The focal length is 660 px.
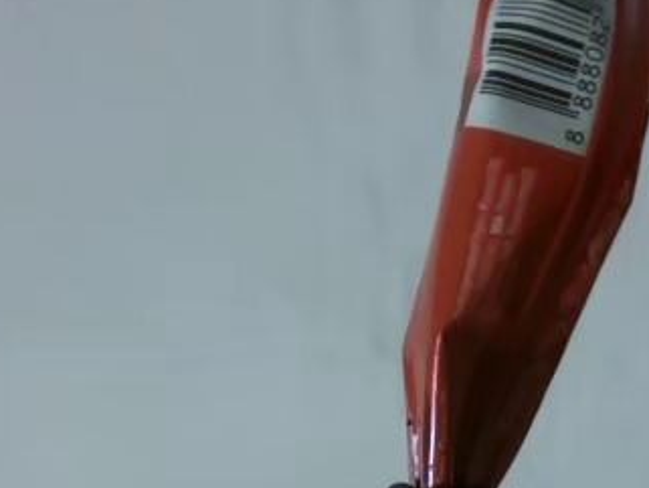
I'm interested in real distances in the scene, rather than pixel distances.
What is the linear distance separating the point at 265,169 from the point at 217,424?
0.429 ft

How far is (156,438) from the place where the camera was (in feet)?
1.008

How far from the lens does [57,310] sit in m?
0.270

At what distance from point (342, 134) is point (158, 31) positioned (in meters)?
0.060

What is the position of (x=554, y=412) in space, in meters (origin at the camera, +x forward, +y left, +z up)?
(0.269, -0.099, -0.072)

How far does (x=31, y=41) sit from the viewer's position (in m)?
0.211

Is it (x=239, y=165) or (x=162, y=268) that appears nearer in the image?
(x=239, y=165)

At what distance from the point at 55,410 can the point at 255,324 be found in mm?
108

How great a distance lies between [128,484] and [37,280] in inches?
4.85

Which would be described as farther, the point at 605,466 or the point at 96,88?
the point at 605,466

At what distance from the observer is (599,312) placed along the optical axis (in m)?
0.237

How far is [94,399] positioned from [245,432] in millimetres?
65

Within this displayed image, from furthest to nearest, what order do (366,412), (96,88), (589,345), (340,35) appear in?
(366,412)
(589,345)
(96,88)
(340,35)

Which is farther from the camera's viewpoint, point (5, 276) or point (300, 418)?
point (300, 418)

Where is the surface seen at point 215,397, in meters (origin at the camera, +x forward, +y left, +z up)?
(0.287, 0.045, -0.066)

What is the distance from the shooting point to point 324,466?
1.004ft

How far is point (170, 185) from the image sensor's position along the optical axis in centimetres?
23.2

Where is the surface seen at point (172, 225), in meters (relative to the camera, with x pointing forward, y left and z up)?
(0.241, 0.052, 0.006)

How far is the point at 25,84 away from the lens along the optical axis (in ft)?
0.720

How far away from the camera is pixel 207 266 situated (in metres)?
0.249

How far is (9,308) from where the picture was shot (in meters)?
0.273

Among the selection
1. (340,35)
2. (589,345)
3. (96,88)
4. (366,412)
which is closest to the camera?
(340,35)

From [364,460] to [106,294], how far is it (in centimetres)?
13.4
